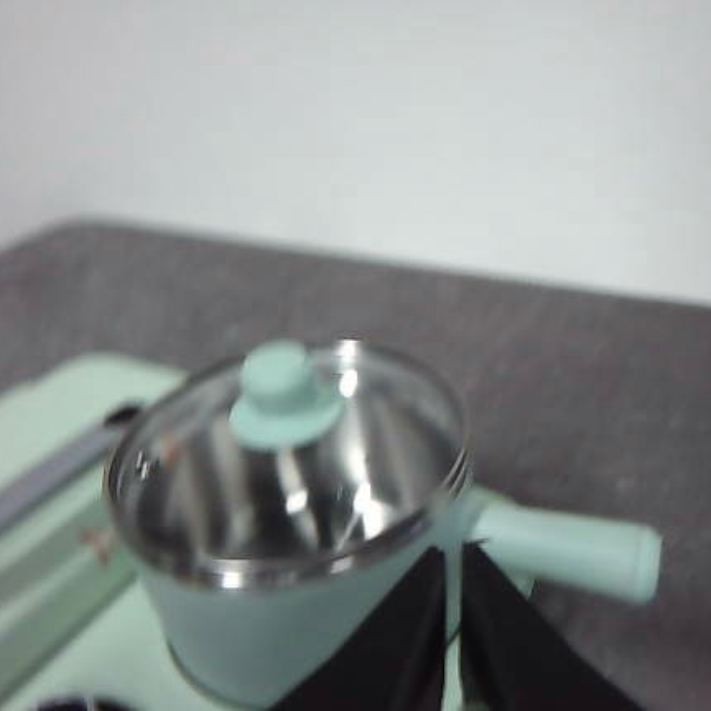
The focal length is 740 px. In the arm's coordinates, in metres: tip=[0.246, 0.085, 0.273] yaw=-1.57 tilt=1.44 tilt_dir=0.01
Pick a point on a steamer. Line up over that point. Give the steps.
Steamer: pixel (280, 618)
Spot straight below the gripper: below the picture
Error right in the picture: about -0.076 m
Error up in the picture: about 0.112 m
Picture right, in the arm's axes = (cos(yaw), sin(yaw)) = (cos(-1.57), sin(-1.57)) = (0.001, -1.000)
Picture up, in the arm's axes = (-sin(yaw), cos(yaw)) = (1.000, 0.001)
Move = error right * picture right + error up * picture up = -0.076 * (0.001, -1.000) + 0.112 * (1.000, 0.001) = (0.112, 0.076) m
Target = tip + move = (0.246, 0.085) + (0.112, 0.076) = (0.358, 0.161) m
Distance to move = sqrt(0.112^2 + 0.076^2) = 0.135 m
Lined up already (within 0.02 m)? 0.135 >= 0.02, so no
